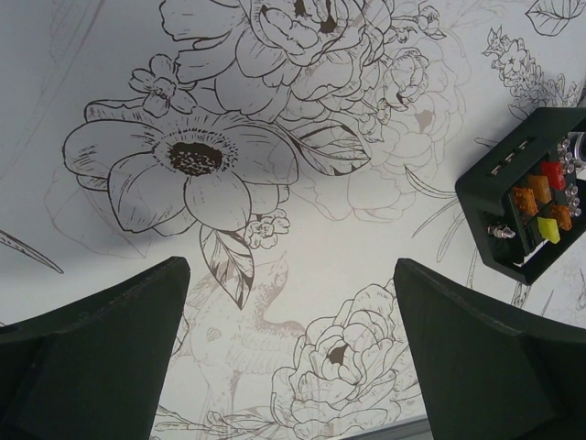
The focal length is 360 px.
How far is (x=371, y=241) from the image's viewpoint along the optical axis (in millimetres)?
215

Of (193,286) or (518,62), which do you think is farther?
(518,62)

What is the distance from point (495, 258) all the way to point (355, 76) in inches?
6.45

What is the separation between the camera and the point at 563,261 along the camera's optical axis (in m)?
0.312

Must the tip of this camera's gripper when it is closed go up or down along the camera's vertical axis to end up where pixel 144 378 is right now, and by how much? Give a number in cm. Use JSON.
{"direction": "down", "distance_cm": 3.1}

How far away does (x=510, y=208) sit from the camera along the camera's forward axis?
21.9 cm

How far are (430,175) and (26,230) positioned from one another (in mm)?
208

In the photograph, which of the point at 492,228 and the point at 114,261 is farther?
the point at 492,228

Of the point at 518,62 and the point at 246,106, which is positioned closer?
the point at 246,106

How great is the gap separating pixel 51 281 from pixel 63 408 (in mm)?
95

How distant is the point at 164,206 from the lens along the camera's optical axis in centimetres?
16.0

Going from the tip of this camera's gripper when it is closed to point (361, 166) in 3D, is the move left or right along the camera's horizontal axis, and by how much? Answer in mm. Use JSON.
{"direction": "right", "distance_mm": 43}

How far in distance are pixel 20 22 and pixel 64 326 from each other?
0.360ft

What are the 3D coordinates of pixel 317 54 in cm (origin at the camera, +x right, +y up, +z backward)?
(1.1, 7.8, -16.7)

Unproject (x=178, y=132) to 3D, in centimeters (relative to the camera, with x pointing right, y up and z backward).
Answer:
(-4.9, 3.8, -15.3)

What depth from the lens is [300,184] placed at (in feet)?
0.604

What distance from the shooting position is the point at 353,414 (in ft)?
0.850

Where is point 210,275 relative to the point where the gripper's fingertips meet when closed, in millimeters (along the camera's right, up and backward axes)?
(-35, -9, -30)

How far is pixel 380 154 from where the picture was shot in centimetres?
19.8

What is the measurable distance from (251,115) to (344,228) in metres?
0.082

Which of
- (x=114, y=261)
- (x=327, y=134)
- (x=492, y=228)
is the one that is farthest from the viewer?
(x=492, y=228)

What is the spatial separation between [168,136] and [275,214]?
0.063m

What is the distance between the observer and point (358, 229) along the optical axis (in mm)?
208

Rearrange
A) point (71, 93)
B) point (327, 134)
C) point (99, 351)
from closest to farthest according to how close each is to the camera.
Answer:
point (99, 351) < point (71, 93) < point (327, 134)

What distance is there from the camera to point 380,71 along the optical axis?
0.599ft

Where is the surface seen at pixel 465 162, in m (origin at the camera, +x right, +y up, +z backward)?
(0.109, 0.037, -0.227)

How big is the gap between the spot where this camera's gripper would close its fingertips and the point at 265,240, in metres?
0.038
